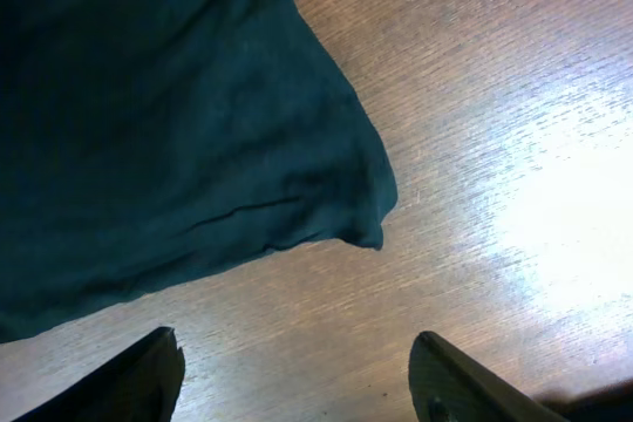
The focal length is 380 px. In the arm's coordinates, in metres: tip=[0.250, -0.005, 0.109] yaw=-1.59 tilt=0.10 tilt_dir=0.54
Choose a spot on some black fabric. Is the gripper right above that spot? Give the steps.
Black fabric: pixel (154, 148)
Spot straight below the gripper: (307, 202)
Error right in the picture ≈ -0.081 m
Error up in the picture ≈ 0.026 m
Picture right, in the arm's axes = (cos(yaw), sin(yaw)) = (cos(-1.59), sin(-1.59)) = (-0.019, -1.000)
Picture up, in the arm's axes = (-sin(yaw), cos(yaw)) = (1.000, -0.019)
Move = error right × picture right + error up × picture up = -0.081 × (-0.019, -1.000) + 0.026 × (1.000, -0.019) = (0.028, 0.081) m
Goal = tip + move = (0.250, -0.005) + (0.028, 0.081) = (0.278, 0.076) m
Length of the move = √(0.028² + 0.081²) = 0.086 m
Lined up (within 0.02 m)? 0.086 ≥ 0.02, so no
